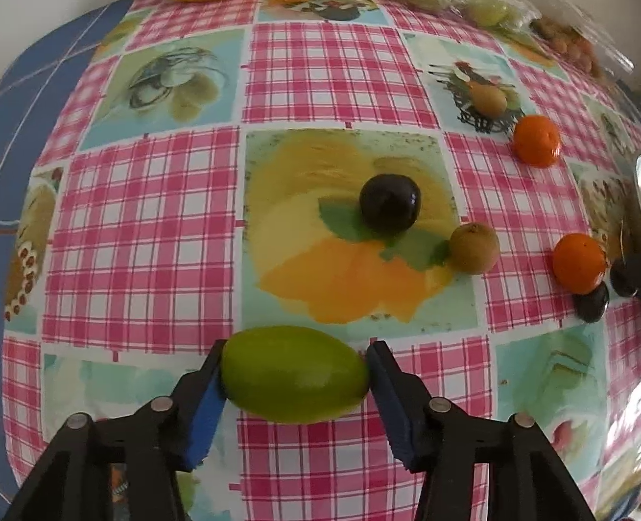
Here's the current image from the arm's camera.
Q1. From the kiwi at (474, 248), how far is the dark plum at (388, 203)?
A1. 0.044 m

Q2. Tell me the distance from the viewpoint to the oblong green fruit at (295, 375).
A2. 0.092 m

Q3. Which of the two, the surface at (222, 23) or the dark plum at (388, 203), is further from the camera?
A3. the surface at (222, 23)

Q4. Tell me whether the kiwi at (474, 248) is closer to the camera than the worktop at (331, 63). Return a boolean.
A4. true

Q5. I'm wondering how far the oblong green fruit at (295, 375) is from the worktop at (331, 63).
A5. 0.197 m

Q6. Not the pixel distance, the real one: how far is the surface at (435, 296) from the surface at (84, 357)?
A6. 0.180 m

